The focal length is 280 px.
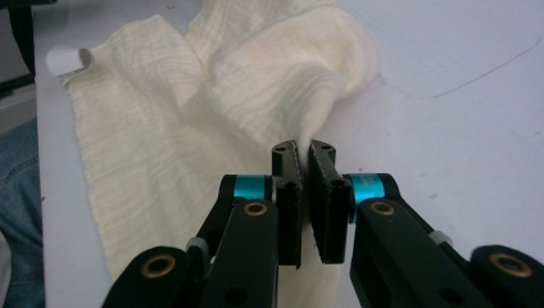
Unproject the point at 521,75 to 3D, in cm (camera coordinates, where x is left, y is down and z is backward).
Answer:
(-18.6, -5.8, -20.6)

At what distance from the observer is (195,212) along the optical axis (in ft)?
0.569

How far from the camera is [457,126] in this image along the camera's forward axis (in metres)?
0.188

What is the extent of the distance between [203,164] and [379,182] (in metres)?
0.134

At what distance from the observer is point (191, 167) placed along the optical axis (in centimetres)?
19.0

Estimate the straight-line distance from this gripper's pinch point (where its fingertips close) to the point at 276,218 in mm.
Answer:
50

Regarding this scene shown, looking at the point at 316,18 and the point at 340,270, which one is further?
the point at 316,18

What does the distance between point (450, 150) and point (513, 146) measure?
0.038m

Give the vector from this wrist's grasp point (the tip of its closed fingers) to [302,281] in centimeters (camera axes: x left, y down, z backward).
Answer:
(-0.6, 5.7, -2.6)

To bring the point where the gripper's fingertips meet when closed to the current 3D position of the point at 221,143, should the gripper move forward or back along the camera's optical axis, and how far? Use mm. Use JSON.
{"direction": "forward", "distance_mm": 78}

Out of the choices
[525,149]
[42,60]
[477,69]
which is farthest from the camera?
[42,60]

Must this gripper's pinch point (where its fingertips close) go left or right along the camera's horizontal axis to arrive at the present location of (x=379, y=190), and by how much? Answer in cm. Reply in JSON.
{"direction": "right", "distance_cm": 2.1}

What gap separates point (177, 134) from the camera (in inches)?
8.12

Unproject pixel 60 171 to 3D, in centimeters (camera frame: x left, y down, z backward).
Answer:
(15.4, 1.3, -20.2)

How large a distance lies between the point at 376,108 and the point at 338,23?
0.065 meters

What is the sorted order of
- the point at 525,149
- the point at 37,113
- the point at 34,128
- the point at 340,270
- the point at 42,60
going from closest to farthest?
1. the point at 340,270
2. the point at 525,149
3. the point at 37,113
4. the point at 42,60
5. the point at 34,128

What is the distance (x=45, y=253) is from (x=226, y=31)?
0.666ft

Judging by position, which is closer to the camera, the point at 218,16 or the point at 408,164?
the point at 408,164

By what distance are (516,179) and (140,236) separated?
0.748 ft

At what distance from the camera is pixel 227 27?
0.234m

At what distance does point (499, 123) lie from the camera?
0.185 metres

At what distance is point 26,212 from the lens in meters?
0.290

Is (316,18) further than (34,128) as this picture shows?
No

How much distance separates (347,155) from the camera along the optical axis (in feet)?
0.603

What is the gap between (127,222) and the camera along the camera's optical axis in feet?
0.573

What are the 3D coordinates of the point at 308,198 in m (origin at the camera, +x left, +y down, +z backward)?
(-0.012, 0.015, -0.093)
